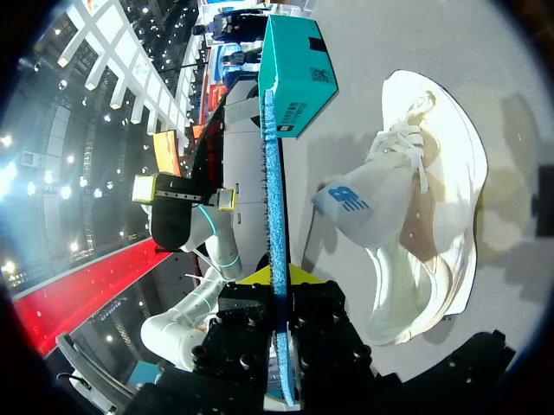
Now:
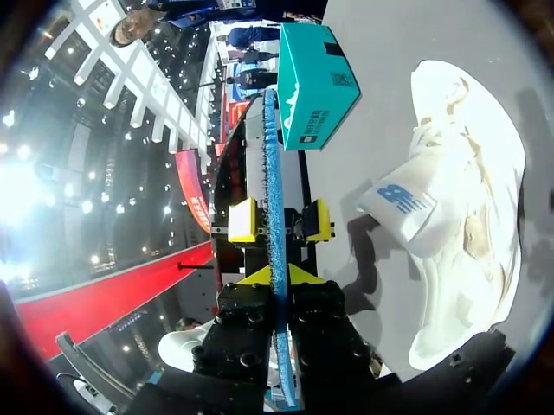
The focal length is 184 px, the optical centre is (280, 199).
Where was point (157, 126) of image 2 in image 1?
[136, 107]
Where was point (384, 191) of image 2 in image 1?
[334, 191]
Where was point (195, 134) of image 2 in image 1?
[174, 115]
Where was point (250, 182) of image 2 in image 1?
[227, 165]
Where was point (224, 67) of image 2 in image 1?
[208, 49]
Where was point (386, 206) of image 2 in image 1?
[333, 204]
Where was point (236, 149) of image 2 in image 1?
[214, 131]
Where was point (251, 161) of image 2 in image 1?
[229, 144]
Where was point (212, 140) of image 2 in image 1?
[191, 122]
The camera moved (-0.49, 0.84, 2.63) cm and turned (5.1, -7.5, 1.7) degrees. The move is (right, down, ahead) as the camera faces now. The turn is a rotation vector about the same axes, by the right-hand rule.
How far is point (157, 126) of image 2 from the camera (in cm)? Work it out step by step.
Match in image 1: (136, 107)
Lens distortion: too large to triangulate
Estimated depth ≈ 462.7 cm
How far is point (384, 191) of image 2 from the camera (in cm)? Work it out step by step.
Match in image 1: (334, 191)
Lens distortion: too large to triangulate
Estimated depth ≈ 8.8 cm
